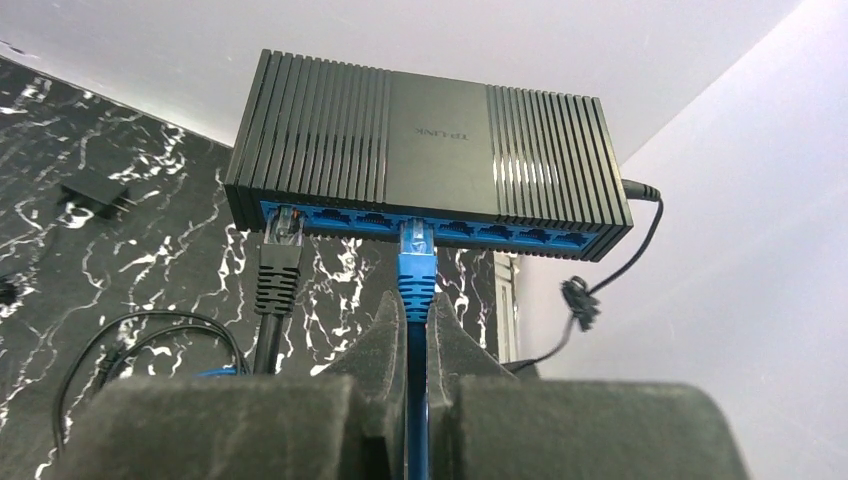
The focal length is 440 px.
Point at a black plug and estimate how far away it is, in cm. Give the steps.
Location: (98, 194)
Edges: (91, 210), (103, 175)
Span in pixels = sqrt((103 - 91)^2 + (210 - 175)^2) = 37 px
Real span ≈ 4.0 cm
Depth = focal length * real span / span in pixels = 440 * 4.0 / 37 = 47.6 cm
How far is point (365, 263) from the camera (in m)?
0.60
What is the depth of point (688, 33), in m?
0.47
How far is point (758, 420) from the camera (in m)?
0.34
